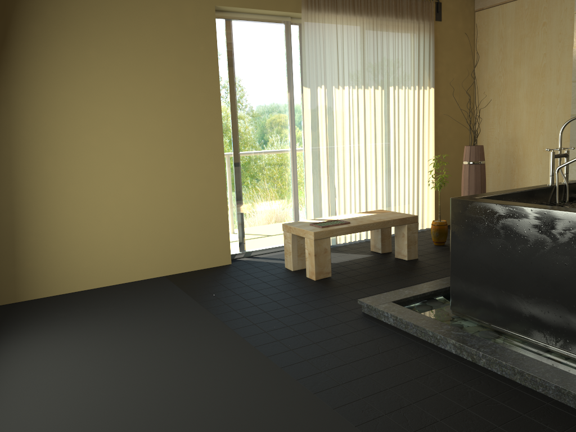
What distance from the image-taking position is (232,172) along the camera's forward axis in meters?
4.77

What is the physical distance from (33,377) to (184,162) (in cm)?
222

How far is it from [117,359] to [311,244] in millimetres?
1779

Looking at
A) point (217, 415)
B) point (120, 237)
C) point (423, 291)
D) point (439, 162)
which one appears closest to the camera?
point (217, 415)

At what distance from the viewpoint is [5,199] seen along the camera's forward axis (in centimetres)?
371

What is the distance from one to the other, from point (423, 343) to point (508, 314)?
493 mm

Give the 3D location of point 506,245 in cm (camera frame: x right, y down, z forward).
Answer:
(118, 20, 270)

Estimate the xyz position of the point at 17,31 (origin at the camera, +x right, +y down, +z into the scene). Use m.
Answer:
(-1.97, -1.29, 3.63)

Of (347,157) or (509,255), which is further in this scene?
(347,157)

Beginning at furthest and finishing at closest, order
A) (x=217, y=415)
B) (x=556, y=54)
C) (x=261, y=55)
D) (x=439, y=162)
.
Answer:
(x=439, y=162), (x=556, y=54), (x=261, y=55), (x=217, y=415)

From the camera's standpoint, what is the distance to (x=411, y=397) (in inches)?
86.7

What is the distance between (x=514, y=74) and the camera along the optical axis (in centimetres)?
553

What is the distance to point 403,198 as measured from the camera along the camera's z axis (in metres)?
5.61

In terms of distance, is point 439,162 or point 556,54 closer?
point 556,54

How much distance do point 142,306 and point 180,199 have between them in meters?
1.12

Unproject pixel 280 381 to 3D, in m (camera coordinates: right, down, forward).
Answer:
(-0.04, 0.83, 2.40)

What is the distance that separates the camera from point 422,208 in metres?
5.76

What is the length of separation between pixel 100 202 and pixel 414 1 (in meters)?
3.85

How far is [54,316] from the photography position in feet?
11.4

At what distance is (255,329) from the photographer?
305cm

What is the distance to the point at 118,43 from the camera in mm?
3981

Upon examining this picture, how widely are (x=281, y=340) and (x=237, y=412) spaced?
76cm

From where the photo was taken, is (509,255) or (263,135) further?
(263,135)
